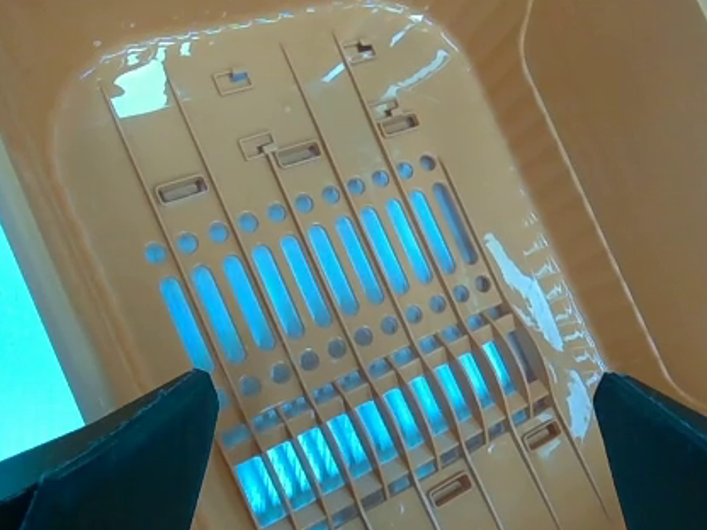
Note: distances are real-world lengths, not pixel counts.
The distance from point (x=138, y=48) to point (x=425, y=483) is 26.7 centimeters.
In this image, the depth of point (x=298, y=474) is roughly 32.4 centimeters.
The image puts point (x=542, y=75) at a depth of 36.8 centimeters.
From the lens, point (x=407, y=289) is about 36.7 centimeters away.
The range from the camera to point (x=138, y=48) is 35.2 centimeters.
